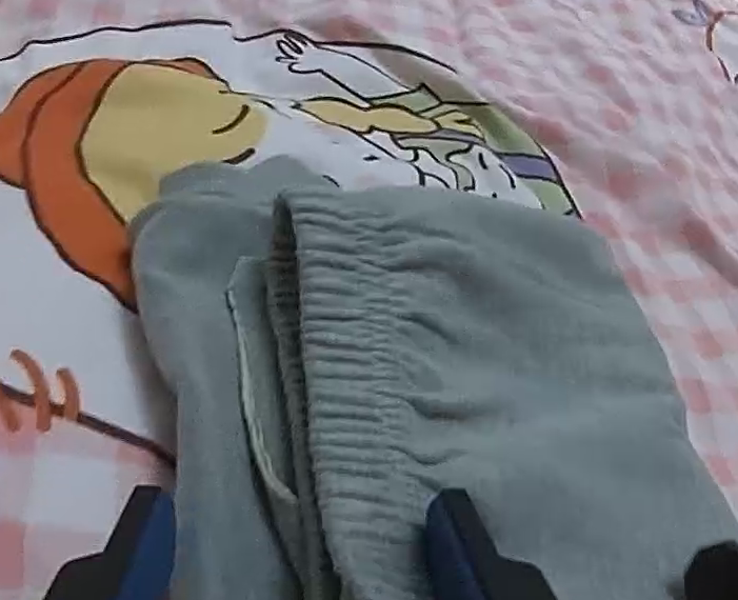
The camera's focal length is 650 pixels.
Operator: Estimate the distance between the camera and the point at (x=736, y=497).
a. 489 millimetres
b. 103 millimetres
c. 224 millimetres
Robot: c
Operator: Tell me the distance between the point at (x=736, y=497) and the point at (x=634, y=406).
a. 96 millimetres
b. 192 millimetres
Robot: a
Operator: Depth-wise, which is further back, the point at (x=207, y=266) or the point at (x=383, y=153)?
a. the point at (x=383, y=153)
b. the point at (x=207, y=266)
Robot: a
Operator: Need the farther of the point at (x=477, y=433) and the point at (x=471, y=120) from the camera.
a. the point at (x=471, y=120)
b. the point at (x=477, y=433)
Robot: a
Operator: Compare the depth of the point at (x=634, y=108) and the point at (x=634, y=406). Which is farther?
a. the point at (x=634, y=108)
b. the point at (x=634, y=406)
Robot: a
